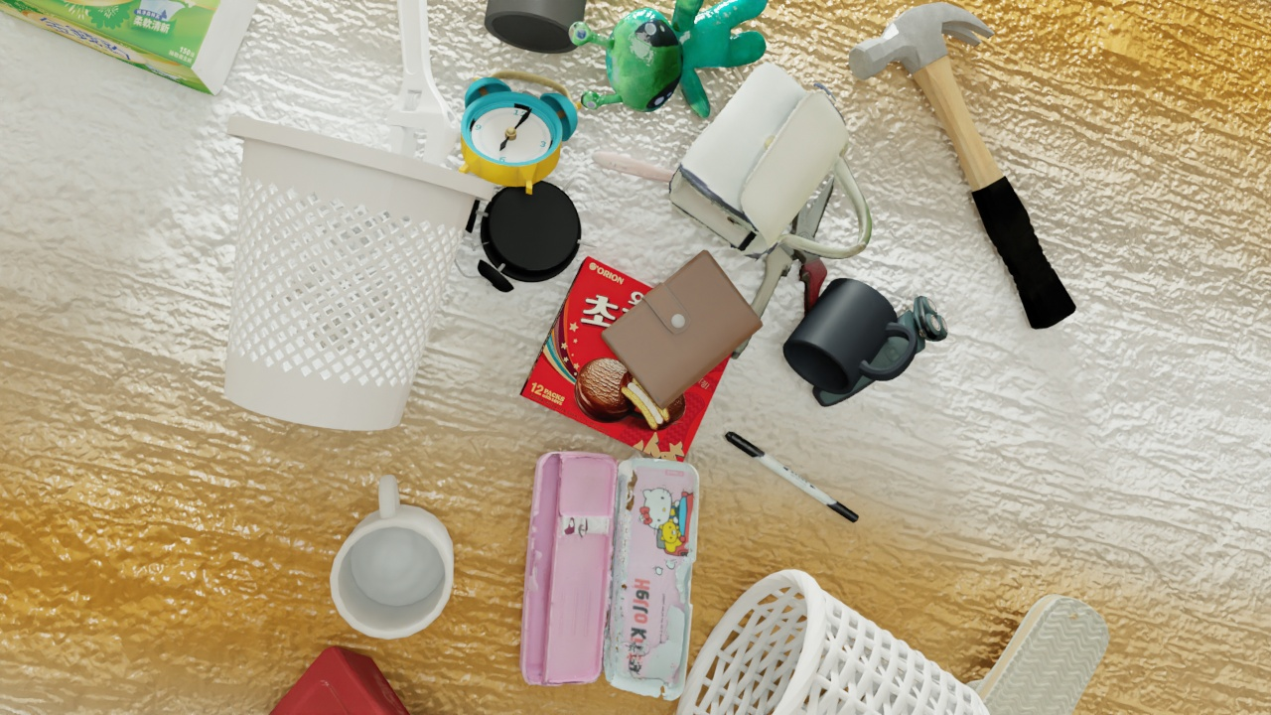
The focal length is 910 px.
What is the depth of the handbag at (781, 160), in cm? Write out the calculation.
Edges: (669, 198), (863, 199)
Physical size parallel to the image plane ≈ 17.1 cm
Size in pixels = sqrt((863 - 669)^2 + (199 - 198)^2) = 194 px
Distance = focal length * physical size / size in pixels = 910 * 17.1 / 194 = 80.2 cm
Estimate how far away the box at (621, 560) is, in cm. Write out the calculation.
Edges: (610, 456), (610, 684)
Physical size parallel to the image plane ≈ 19.7 cm
Size in pixels = 684 - 456 = 228 px
Distance = focal length * physical size / size in pixels = 910 * 19.7 / 228 = 78.6 cm
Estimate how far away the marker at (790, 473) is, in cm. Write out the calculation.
Edges: (726, 433), (857, 520)
Physical size parallel to the image plane ≈ 14.6 cm
Size in pixels = sqrt((857 - 726)^2 + (520 - 433)^2) = 157 px
Distance = focal length * physical size / size in pixels = 910 * 14.6 / 157 = 84.6 cm
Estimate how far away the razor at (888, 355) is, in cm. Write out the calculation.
Edges: (823, 406), (934, 307)
Physical size parallel to the image plane ≈ 13.8 cm
Size in pixels = sqrt((934 - 823)^2 + (406 - 307)^2) = 149 px
Distance = focal length * physical size / size in pixels = 910 * 13.8 / 149 = 84.3 cm
